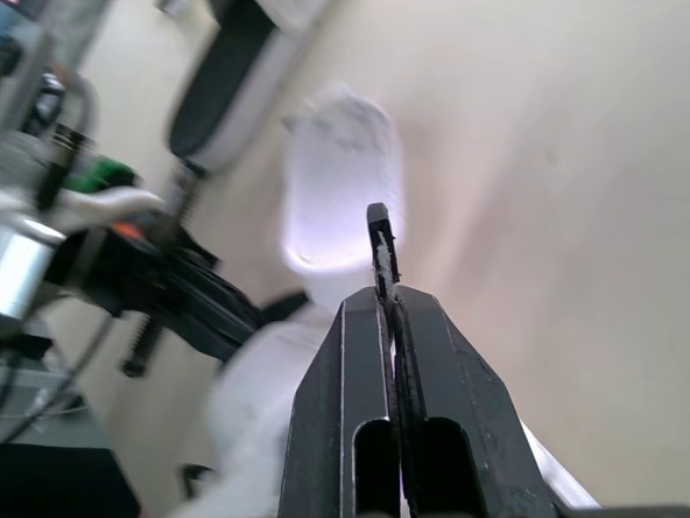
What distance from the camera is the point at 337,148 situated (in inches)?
7.82

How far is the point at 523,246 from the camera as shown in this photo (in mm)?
160

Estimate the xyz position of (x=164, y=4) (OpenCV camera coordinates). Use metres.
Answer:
(-0.220, -0.311, 0.562)

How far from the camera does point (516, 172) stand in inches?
6.81

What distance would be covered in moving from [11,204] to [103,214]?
0.040 meters

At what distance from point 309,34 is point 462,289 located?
0.213m

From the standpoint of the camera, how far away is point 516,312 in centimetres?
15.3

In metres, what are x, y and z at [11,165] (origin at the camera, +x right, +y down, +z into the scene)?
(-0.112, -0.032, 0.155)

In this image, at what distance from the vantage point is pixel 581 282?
0.143 m

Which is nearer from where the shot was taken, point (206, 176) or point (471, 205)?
point (471, 205)

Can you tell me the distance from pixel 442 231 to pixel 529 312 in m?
0.051

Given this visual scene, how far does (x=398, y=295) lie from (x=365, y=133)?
12.0 centimetres

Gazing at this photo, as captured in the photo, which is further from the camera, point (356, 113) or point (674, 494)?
point (356, 113)

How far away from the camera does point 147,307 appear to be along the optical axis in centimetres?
21.6

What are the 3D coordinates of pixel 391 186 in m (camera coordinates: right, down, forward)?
(0.018, -0.028, 0.178)

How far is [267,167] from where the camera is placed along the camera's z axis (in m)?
0.293

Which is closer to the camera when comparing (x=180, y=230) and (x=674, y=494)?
(x=674, y=494)

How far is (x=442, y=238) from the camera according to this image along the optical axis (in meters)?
0.184

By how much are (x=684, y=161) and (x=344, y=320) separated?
126 millimetres

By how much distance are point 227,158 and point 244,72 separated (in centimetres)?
5.9

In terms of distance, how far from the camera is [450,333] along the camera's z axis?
76 millimetres

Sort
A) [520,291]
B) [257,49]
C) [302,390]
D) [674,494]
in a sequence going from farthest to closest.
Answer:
[257,49] → [520,291] → [674,494] → [302,390]

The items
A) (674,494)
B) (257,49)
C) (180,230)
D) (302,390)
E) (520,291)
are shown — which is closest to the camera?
(302,390)
